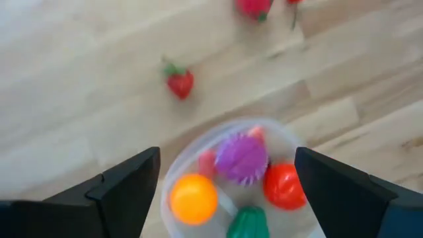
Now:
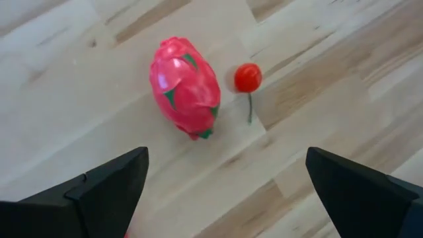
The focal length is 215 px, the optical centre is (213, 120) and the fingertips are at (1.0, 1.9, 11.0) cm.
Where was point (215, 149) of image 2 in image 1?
[263, 42]
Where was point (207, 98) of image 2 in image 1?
out of view
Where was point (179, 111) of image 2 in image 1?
out of view
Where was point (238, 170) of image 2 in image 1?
[279, 64]
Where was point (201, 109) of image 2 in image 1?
out of view
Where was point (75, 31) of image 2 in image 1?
out of view
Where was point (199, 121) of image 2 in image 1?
[257, 3]
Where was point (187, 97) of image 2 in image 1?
out of view
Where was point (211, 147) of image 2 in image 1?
[260, 40]
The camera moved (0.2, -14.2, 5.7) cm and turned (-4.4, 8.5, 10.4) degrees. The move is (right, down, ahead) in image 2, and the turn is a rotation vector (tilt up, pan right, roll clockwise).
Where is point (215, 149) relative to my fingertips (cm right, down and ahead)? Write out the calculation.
Same point in image 1: (263, 42)
Lens distortion: small
Without the rotation = (263, 42) rotated by (4.4, -8.5, -10.4) degrees = (215, 19)
Parallax in y = 19 - 149 = -130 px
Pixels from centre = 19 - 120 = -101 px
Depth = (focal length * move down - pixels from centre * move ahead) / parallax = (215 * (-14.2) - (-101) * 5.7) / (-130) = (-3053 - (-575.7)) / (-130) = -2477.3 / (-130) = 19.1 cm
Right of the camera = (x - centre x) * depth / focal length = (215 - 213) * 19.1 / 215 = 0.2 cm
Down from the camera = (y - centre y) * depth / focal length = (149 - 120) * 19.1 / 215 = 2.6 cm
From the fingertips = (right, down, depth) - fingertips = (0.2, 2.6, 19.1) - (1.0, 1.9, 11.0) = (-0.8, 0.7, 8.1) cm
Would the fingertips close on that exact spot? no
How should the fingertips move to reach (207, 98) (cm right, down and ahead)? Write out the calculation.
Same point in image 1: out of view, so can't triangulate
Estimated depth ≈ 14.7 cm
Right of the camera = (x - centre x) * depth / focal length = (207 - 213) * 14.7 / 215 = -0.4 cm
Down from the camera = (y - centre y) * depth / focal length = (98 - 120) * 14.7 / 215 = -1.5 cm
From the fingertips = (right, down, depth) - fingertips = (-0.4, -1.5, 14.7) - (1.0, 1.9, 11.0) = (-1.4, -3.4, 3.7) cm
Would the fingertips close on that exact spot? no
